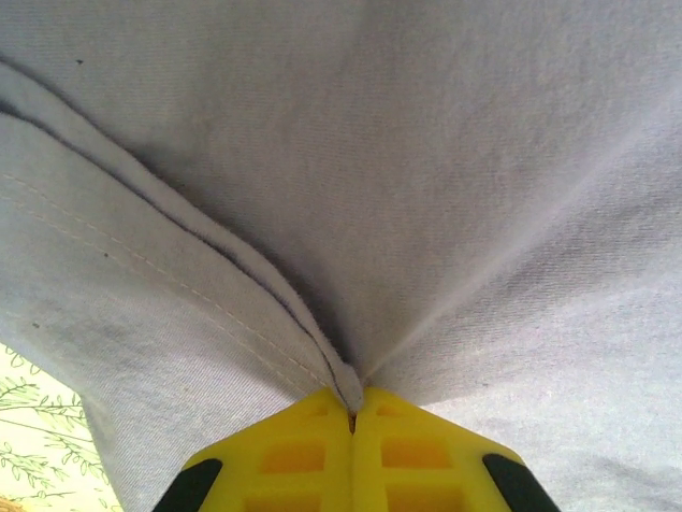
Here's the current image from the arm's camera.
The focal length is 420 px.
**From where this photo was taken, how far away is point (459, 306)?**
96 millimeters

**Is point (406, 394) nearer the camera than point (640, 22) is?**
no

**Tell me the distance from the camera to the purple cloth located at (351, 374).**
94 millimeters

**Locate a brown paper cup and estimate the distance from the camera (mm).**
This image doesn't seem to have a brown paper cup in it.

